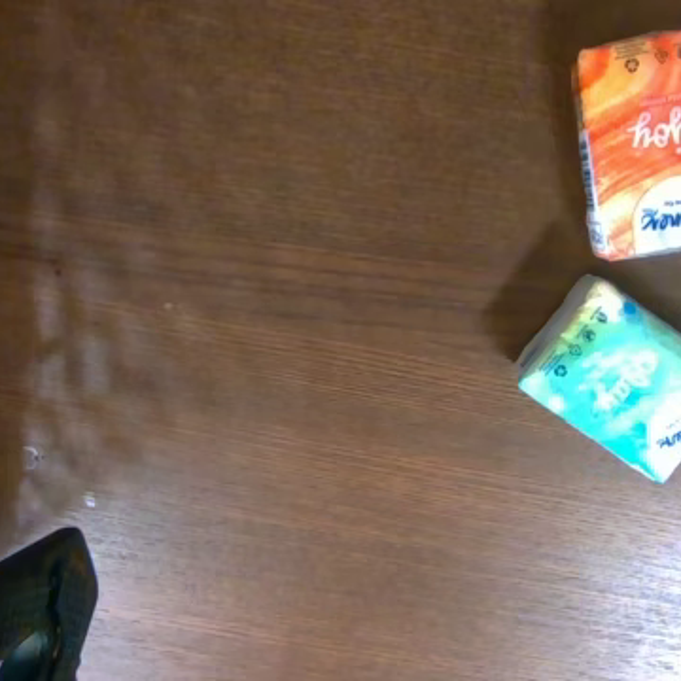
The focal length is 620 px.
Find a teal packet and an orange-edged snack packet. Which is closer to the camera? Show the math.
Teal packet: at (613, 371), depth ≈ 23.6 cm
Orange-edged snack packet: at (655, 82), depth ≈ 21.0 cm
Comparison: 21.0 < 23.6
Closer to the camera: orange-edged snack packet
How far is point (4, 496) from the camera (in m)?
0.302
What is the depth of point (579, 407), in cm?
24.2
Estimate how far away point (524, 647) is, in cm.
30.3
